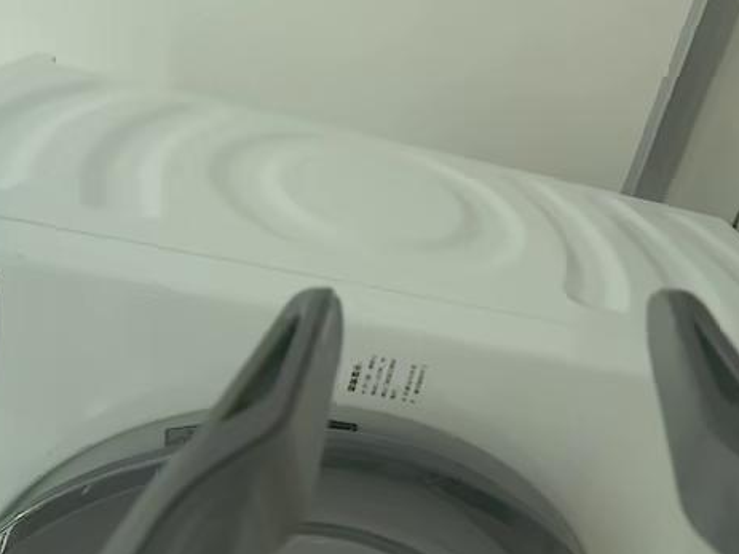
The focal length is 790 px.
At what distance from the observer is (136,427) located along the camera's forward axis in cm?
48.6

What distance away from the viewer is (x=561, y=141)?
1043mm

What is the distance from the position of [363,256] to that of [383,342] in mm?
107

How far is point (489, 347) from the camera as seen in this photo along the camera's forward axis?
1.447 ft

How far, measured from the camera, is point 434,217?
648mm

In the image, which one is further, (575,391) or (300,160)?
(300,160)

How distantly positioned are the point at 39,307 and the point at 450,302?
23.4 cm

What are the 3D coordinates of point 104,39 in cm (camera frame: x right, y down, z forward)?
(-31.2, -28.2, 98.8)

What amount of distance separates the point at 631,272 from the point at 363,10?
1.689ft

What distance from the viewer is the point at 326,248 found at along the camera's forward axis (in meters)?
0.532

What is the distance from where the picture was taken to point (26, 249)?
1.489ft

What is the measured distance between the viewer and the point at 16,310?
0.459 metres

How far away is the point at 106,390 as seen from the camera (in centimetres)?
47.9

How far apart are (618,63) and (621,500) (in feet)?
2.240

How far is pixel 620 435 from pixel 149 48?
30.28 inches

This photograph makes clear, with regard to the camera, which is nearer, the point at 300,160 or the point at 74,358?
the point at 74,358

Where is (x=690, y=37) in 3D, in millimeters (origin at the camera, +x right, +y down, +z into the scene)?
(413, -310, 985)

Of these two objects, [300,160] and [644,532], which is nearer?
[644,532]

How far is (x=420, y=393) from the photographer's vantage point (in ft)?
1.476

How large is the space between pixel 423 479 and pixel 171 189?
282 millimetres

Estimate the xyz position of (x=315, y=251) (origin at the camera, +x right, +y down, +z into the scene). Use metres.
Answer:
(-0.035, -0.016, 0.523)
